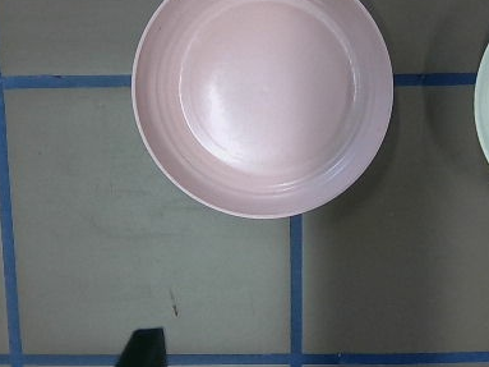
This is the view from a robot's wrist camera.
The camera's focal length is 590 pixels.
Where do I need to move, side to side and up and down, to be pointing at the pink plate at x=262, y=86?
Left 43 millimeters / up 53 millimeters
Is the pink plate still farther away than 200 millimeters along the line the tool tip is pointing?
Yes
